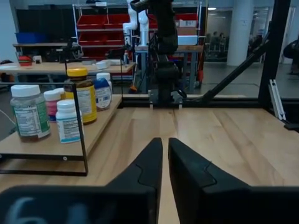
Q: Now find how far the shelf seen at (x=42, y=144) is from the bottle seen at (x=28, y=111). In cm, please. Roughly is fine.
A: around 7cm
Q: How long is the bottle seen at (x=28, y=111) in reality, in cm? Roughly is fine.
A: around 11cm
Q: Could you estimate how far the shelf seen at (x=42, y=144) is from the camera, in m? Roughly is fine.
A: around 0.41m
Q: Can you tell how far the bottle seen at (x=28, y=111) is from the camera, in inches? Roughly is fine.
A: around 16in
